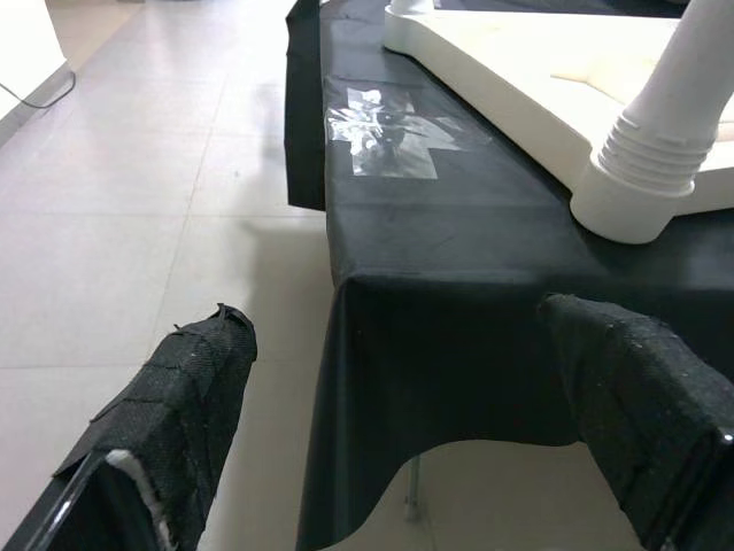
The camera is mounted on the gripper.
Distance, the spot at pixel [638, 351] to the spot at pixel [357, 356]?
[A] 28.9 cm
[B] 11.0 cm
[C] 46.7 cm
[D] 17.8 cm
[D] 17.8 cm
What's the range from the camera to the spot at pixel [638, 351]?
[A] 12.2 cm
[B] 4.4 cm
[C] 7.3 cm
[C] 7.3 cm
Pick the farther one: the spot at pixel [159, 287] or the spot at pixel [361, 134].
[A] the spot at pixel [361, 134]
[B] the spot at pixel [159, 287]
[B] the spot at pixel [159, 287]
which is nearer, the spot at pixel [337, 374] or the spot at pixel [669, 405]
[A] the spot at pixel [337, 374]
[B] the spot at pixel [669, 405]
[B] the spot at pixel [669, 405]
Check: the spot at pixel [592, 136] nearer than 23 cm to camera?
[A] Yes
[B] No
[B] No
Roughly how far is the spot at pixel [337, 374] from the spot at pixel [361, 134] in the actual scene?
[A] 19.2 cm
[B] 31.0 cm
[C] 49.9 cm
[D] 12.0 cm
[A] 19.2 cm
